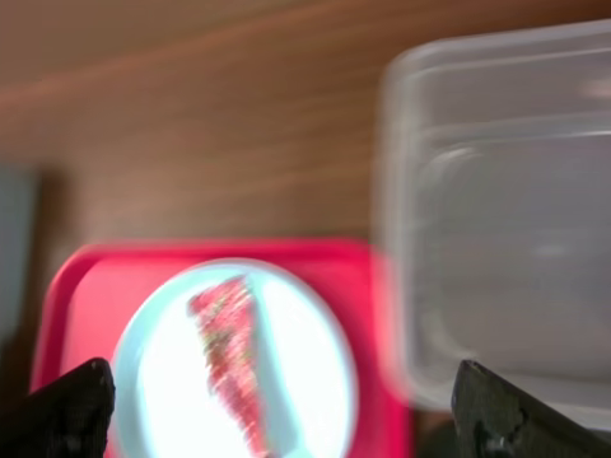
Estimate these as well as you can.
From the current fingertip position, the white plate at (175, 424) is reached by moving 0.08 m to the left, 0.19 m down and 0.15 m forward.
